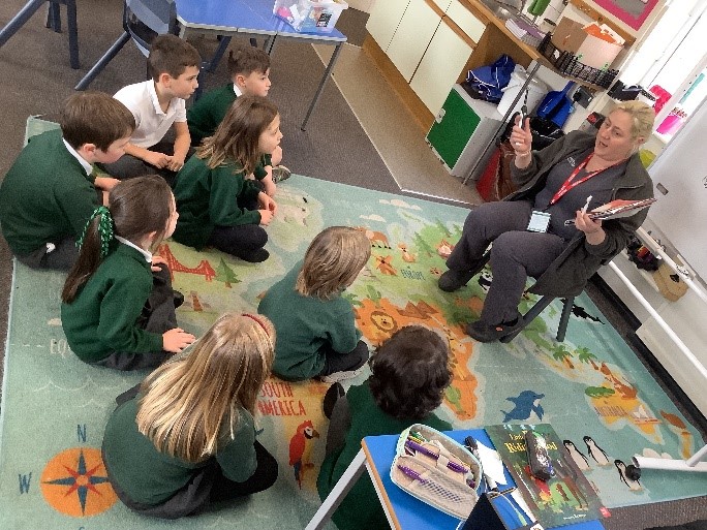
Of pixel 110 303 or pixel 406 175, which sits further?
pixel 406 175

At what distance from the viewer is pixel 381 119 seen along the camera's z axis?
14.6 feet

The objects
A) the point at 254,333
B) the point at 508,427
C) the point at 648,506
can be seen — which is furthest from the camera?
the point at 648,506

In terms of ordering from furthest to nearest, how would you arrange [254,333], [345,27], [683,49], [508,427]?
[345,27] > [683,49] > [508,427] > [254,333]

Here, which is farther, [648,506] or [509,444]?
[648,506]

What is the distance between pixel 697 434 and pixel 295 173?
2.73 meters

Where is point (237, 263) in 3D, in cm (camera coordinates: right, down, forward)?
(-55, 0, 254)

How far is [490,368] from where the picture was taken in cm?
272

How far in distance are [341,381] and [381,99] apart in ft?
10.4

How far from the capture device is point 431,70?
450 cm

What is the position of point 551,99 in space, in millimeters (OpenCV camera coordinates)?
(1496, -1250, 4082)

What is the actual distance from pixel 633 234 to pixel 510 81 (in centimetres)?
201

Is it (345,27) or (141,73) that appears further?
(345,27)

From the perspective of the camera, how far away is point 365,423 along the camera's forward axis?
4.96 ft

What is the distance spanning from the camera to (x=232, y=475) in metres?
1.48

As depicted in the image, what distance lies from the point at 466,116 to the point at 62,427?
3.35m

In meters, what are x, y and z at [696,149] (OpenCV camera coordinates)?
(1.70, -0.57, 2.68)

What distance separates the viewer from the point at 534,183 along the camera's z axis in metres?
2.79

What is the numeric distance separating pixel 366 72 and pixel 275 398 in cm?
381

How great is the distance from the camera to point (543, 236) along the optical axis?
2697 millimetres

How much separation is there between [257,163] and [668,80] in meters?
2.74

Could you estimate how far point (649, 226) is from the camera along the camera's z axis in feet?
9.61

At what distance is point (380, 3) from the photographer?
5152 millimetres
